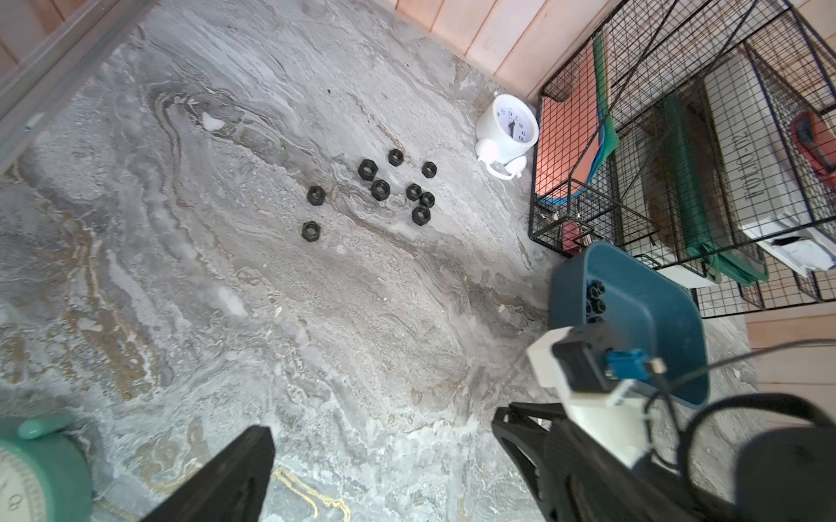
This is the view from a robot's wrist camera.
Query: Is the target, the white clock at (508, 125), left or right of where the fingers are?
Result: Right
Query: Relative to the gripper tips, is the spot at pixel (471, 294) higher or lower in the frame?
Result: Higher
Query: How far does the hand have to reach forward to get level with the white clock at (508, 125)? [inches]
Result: 16.4 in
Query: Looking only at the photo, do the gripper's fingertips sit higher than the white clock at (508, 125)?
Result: No
